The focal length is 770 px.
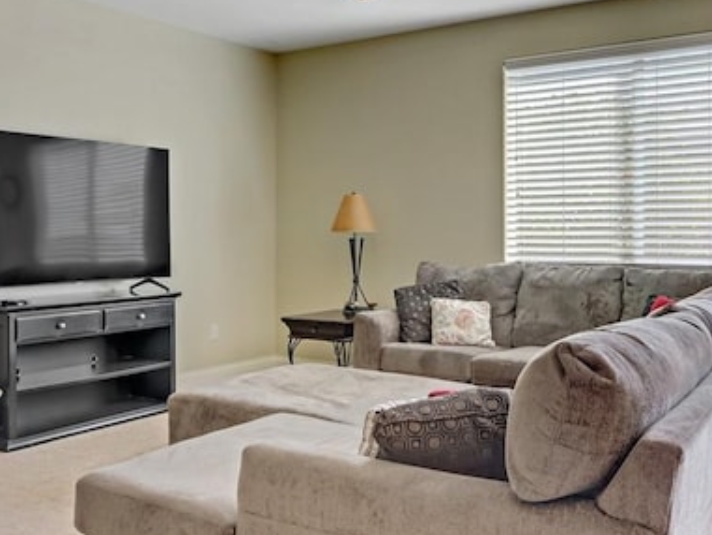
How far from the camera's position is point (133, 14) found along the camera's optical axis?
17.1 ft

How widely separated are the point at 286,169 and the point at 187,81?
3.96ft

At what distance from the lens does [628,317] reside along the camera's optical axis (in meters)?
4.45

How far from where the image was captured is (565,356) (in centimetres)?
149

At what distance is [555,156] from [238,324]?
110 inches

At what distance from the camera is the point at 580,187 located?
5.15 meters

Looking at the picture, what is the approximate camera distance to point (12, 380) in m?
4.12

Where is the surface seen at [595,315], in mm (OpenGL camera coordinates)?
(1395, -275, -4571)

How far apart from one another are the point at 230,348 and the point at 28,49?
106 inches

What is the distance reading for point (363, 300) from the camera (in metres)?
6.16

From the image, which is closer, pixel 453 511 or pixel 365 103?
pixel 453 511

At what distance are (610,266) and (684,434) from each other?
3.42 m

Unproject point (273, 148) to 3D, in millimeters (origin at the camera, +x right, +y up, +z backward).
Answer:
(-701, 1012, -6545)

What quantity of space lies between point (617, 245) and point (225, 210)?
2.93 meters

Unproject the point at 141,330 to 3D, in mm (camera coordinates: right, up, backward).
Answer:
(-1404, -407, -5047)

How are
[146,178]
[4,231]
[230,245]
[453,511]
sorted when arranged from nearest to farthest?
[453,511] < [4,231] < [146,178] < [230,245]

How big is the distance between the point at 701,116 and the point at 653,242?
0.81 meters

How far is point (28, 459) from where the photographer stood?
13.0 feet

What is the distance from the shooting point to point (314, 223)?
6.40 m

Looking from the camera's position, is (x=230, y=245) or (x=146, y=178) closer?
(x=146, y=178)

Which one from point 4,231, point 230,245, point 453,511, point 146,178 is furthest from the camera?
point 230,245

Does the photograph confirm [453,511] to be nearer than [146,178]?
Yes

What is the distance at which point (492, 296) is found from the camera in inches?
194
